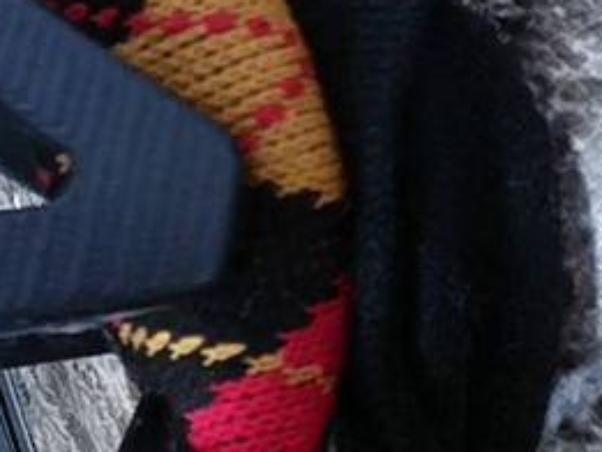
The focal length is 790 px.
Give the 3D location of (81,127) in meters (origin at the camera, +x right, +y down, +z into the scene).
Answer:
(-0.019, -0.008, 0.066)

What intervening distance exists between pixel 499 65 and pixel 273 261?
0.101 feet

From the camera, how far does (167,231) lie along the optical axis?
67 mm

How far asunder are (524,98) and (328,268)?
1.05 inches

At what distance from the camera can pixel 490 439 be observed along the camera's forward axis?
0.257 ft

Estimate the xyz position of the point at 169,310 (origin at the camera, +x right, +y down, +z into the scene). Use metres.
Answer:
(-0.012, 0.008, 0.069)

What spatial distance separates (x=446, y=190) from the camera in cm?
7.7

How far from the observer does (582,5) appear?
0.240 ft

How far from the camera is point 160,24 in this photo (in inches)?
2.77

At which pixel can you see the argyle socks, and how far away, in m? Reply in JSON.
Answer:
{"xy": [224, 81], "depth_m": 0.070}

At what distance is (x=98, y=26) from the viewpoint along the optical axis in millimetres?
72

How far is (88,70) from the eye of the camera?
0.218ft

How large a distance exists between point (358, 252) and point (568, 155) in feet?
0.08

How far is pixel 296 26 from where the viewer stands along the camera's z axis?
0.08m
